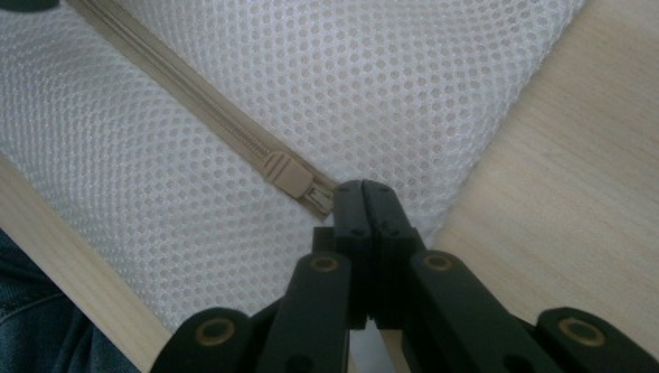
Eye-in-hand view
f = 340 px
### Which is the more faraway one, point x=106, y=24 or point x=569, y=67?
point x=106, y=24

### Report the depth value at point x=76, y=83. I need it in inches.
5.2

### Next, the distance between point x=106, y=24 and point x=344, y=249. I need it in inches.
5.4

### does point x=519, y=56 exceed 2.5 inches in distance from the camera
(yes/no)
Yes

### Find the distance between point x=625, y=288 and point x=76, y=83. I need it in inches.
8.1

### From the camera's point of view, is point x=237, y=266 or point x=344, y=249 farther away?
point x=237, y=266

### Depth of point x=625, y=288 from the viewer? I need it in inches.
4.0

### Point x=519, y=56 is how far from point x=569, y=67? I need it in inches.
0.7

